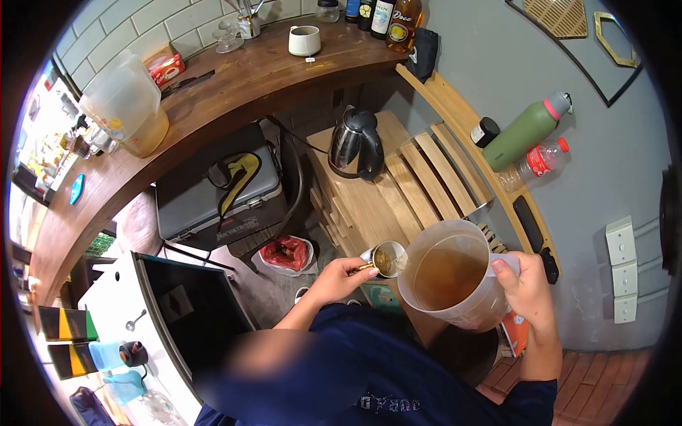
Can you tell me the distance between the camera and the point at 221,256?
4.438ft

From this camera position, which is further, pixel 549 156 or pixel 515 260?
pixel 549 156

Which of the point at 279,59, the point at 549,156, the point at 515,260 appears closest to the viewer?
the point at 515,260

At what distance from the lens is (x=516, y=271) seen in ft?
0.69

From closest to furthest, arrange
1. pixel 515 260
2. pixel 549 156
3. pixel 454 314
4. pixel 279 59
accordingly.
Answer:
pixel 515 260 → pixel 454 314 → pixel 549 156 → pixel 279 59

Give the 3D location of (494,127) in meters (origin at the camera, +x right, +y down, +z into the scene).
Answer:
(0.383, -0.234, 0.421)

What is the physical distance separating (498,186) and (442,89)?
331 mm

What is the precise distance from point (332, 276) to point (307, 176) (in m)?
0.91

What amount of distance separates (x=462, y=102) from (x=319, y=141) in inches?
20.21

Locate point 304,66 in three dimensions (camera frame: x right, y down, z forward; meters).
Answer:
(-0.103, -0.403, 0.464)

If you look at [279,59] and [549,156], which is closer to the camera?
[549,156]

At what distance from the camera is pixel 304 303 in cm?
35.7

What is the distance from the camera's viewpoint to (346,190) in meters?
0.73

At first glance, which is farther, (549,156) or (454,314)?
(549,156)

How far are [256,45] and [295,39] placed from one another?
17.6cm

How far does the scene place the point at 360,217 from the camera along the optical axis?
709 millimetres

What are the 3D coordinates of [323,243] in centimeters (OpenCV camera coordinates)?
(-13.6, 15.8, 146.8)

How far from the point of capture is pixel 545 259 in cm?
39.0

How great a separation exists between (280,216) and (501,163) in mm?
919

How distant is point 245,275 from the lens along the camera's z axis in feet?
4.45

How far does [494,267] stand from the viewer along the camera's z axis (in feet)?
0.68

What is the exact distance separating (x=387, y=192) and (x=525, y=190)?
450 millimetres

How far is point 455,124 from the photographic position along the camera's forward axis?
0.48 m
